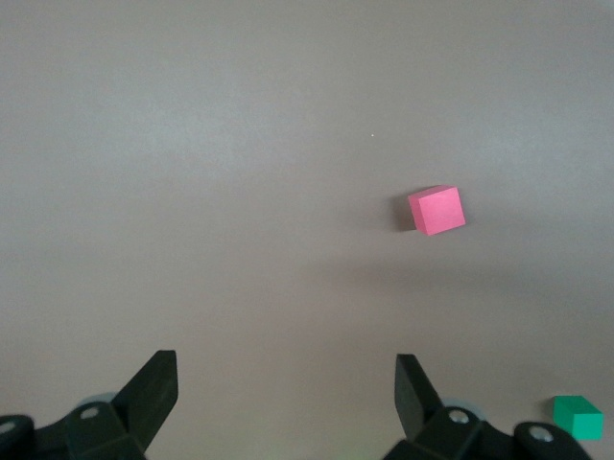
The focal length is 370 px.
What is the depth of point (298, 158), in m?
0.60
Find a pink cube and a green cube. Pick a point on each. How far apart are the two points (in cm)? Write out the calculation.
Pink cube: pixel (436, 206), depth ≈ 55.3 cm
Green cube: pixel (578, 417), depth ≈ 62.7 cm
Difference across the image ≈ 44.4 cm
Depth difference = 62.7 − 55.3 = 7.4 cm
Distance = √(difference across the image² + depth difference²) = √(44.4² + 7.4²) = 45.0 cm
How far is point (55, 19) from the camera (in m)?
0.56
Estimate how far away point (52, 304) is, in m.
0.64
